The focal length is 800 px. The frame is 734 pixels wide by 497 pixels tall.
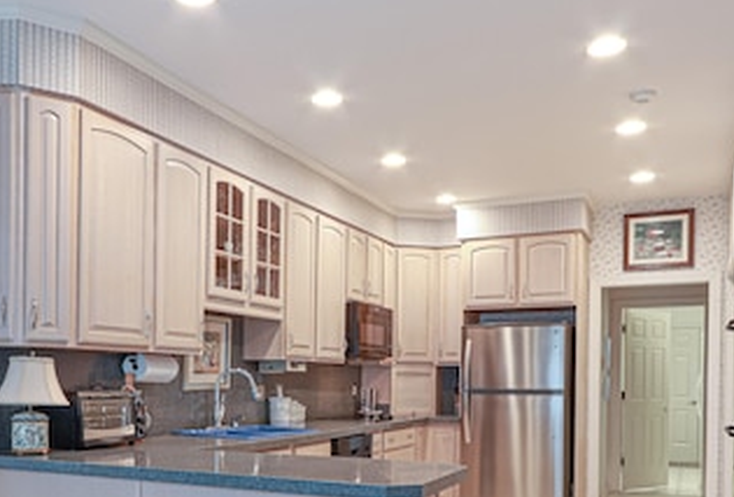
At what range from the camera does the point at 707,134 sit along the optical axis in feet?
15.6

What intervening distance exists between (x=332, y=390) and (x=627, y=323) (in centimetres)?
351

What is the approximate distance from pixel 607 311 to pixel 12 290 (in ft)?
17.0

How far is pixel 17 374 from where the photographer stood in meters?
2.81

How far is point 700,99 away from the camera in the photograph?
4.17 metres

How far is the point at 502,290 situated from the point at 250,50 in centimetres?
347

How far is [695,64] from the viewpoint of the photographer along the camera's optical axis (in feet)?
12.3

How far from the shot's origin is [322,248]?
526cm

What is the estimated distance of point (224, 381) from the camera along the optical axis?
4.58m

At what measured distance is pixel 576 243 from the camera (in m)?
6.17

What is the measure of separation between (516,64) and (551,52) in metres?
0.16

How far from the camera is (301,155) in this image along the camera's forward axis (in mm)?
4966

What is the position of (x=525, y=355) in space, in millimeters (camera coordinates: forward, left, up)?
(5972, -1132, -799)

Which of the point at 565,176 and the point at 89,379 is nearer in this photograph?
the point at 89,379

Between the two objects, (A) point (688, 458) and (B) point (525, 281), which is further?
(A) point (688, 458)

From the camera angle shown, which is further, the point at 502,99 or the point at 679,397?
the point at 679,397

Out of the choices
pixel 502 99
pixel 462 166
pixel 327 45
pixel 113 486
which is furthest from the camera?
pixel 462 166

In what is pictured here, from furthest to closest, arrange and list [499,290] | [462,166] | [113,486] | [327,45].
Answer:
[499,290]
[462,166]
[327,45]
[113,486]

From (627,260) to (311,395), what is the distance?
2.67 meters

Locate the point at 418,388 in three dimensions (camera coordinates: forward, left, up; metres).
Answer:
(6.64, -0.41, -1.17)

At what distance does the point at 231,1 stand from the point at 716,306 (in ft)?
15.1

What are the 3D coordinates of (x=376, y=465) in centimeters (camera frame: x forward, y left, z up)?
(263, -3, -73)

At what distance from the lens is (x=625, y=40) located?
344cm
